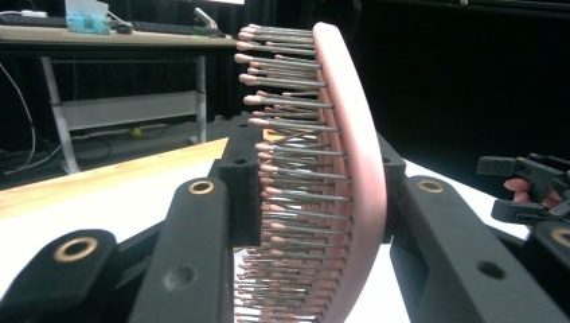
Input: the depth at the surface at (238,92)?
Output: 244.7 cm, roughly.
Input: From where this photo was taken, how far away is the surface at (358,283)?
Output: The depth is 8.9 cm.
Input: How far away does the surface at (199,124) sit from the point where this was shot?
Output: About 187.4 cm from the camera.
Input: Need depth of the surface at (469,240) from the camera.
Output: 5.9 cm.
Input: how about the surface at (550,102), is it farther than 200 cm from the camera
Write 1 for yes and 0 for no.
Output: 0
